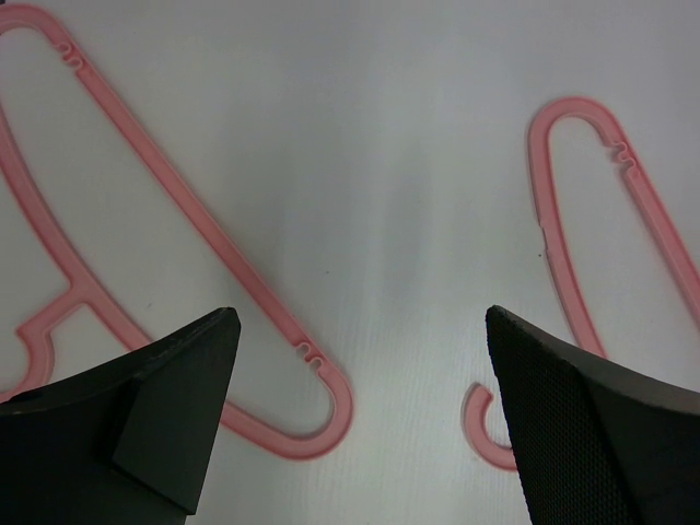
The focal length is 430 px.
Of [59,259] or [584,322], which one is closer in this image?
[59,259]

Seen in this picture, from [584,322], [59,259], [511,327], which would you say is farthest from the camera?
[584,322]

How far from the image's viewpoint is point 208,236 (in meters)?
0.33

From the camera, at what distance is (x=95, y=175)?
0.32m

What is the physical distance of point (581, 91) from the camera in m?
0.35

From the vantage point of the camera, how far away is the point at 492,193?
344 millimetres

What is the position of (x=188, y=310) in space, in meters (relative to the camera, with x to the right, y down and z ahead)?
(-0.127, 0.035, 0.323)

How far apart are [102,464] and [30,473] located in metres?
0.02

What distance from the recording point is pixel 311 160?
1.101ft

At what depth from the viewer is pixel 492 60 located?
350 mm

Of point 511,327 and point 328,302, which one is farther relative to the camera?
point 328,302

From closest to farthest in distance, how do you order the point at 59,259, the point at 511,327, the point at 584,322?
the point at 511,327
the point at 59,259
the point at 584,322

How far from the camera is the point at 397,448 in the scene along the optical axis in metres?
0.33

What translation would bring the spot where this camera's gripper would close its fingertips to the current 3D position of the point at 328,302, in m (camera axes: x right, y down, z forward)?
(-0.022, 0.011, 0.181)

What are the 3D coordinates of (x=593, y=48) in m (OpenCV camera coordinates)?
(0.201, -0.182, 0.357)

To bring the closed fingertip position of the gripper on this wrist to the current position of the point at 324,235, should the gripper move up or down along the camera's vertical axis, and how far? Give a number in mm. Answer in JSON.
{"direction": "up", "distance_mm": 41}

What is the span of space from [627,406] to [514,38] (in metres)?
0.36

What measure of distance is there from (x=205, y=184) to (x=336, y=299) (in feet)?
0.44

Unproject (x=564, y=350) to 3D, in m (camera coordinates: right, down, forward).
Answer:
(0.049, 0.020, 0.099)

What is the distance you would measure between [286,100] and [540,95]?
209mm

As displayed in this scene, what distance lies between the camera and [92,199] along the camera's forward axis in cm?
32.2

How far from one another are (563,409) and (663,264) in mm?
336

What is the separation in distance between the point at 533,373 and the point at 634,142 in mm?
338

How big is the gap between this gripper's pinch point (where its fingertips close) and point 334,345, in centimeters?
18.6

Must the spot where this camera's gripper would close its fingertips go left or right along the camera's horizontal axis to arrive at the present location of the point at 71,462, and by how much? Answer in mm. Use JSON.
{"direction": "left", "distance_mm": 46}

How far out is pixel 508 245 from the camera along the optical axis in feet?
1.12
